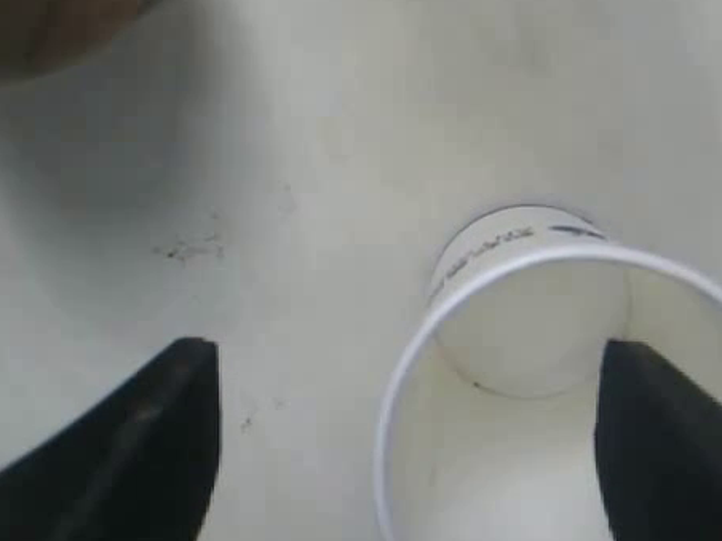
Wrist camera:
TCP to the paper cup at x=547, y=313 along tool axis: 8.1cm.
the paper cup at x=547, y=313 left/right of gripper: Right.
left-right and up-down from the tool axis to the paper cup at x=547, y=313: Right: 3.6cm, down: 3.3cm.
